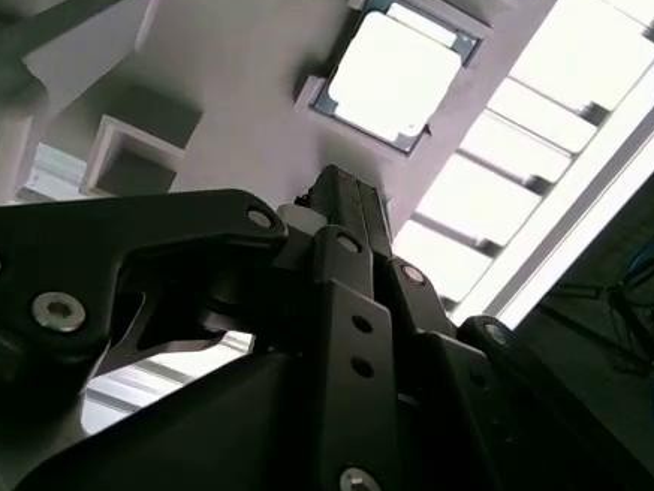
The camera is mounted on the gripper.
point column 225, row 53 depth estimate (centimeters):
24.5
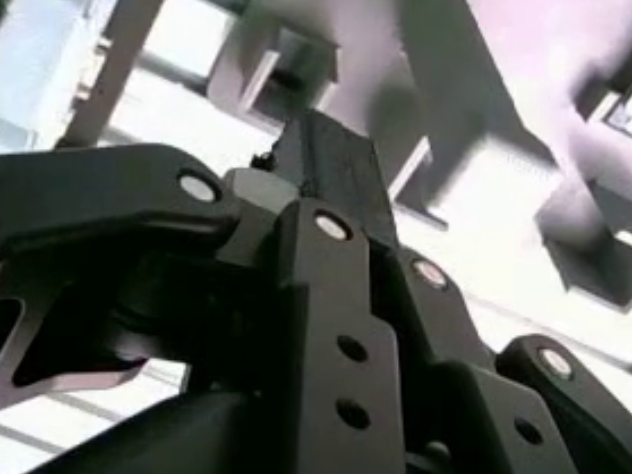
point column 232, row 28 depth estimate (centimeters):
37.0
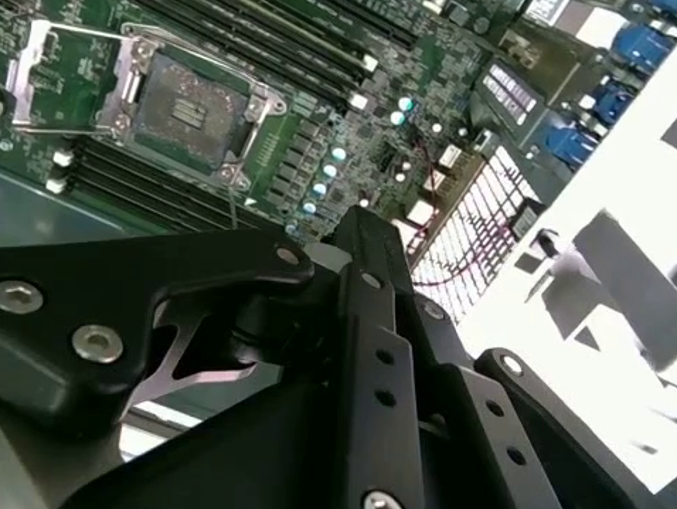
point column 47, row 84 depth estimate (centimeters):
33.7
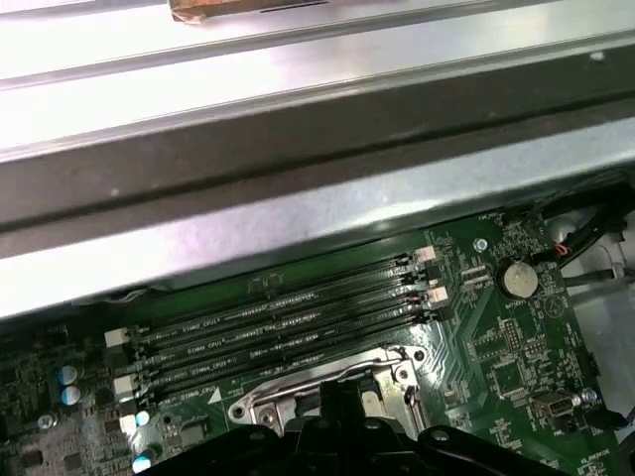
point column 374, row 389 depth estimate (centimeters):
19.5
